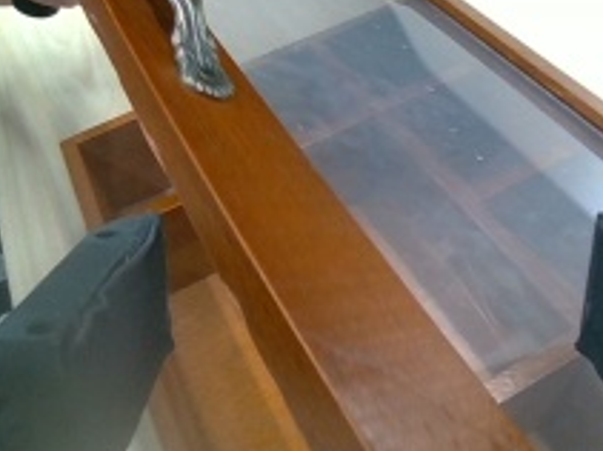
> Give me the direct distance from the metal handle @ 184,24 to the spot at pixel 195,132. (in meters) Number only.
0.045
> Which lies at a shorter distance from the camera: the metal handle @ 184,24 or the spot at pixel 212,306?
metal handle @ 184,24
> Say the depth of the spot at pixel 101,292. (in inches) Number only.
3.1
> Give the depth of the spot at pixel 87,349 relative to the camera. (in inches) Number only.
2.9
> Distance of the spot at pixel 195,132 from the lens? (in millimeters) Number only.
111
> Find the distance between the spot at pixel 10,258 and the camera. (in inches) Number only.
12.7
